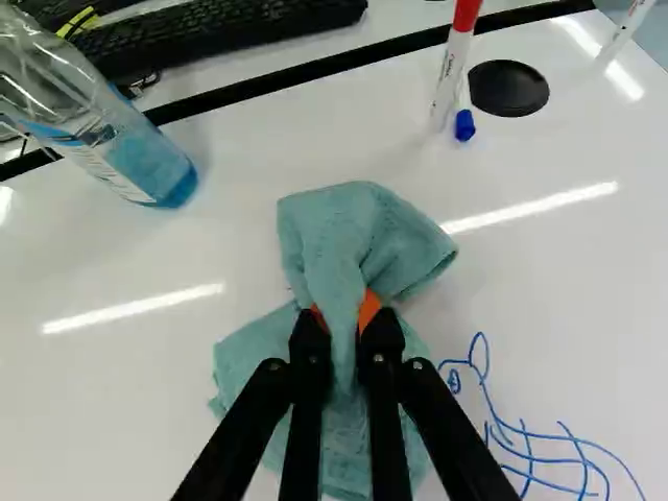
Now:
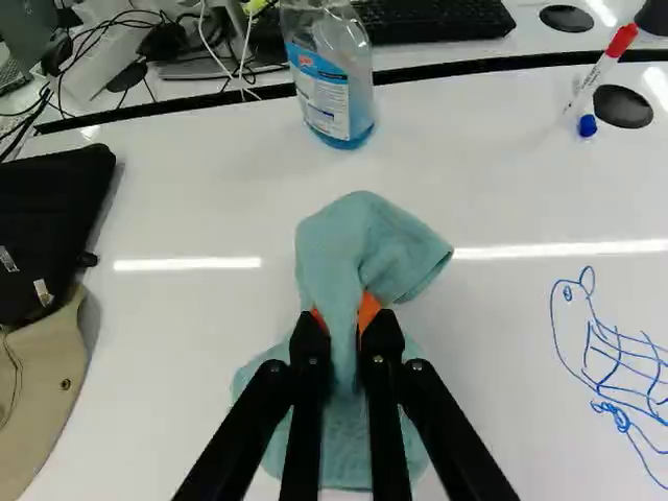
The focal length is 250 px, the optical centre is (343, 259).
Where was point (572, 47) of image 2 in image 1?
[439, 20]
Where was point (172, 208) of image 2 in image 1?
out of view
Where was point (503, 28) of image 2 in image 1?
[355, 10]
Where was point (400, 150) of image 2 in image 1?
[236, 199]
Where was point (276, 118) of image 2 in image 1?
[81, 179]
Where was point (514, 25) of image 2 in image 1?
[365, 4]
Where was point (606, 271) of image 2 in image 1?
[504, 334]
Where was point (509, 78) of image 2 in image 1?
[369, 75]
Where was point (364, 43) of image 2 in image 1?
[88, 81]
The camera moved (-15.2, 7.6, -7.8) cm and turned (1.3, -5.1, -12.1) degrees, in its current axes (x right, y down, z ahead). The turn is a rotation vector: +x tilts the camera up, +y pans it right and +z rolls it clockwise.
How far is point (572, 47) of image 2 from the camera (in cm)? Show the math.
In image 1: (439, 20)
Lens distortion: too large to triangulate
Depth by eye ≈ 38.7 cm
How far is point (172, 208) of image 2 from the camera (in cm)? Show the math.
In image 1: out of view, so can't triangulate
Depth by eye ≈ 35.1 cm
